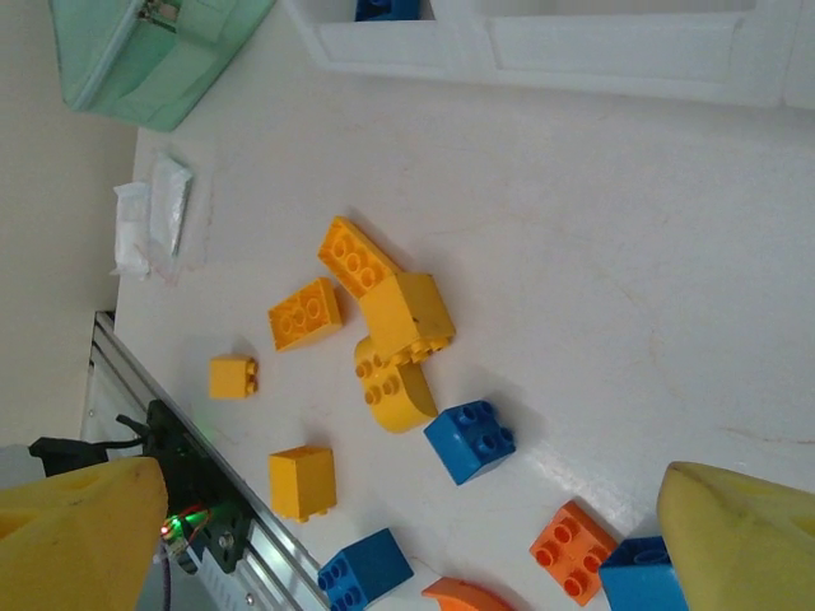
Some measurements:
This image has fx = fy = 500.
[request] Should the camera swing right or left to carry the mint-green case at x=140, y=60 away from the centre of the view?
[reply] right
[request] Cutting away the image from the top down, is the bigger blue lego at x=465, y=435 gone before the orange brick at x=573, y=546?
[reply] yes
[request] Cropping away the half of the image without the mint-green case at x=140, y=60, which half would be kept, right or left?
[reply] left
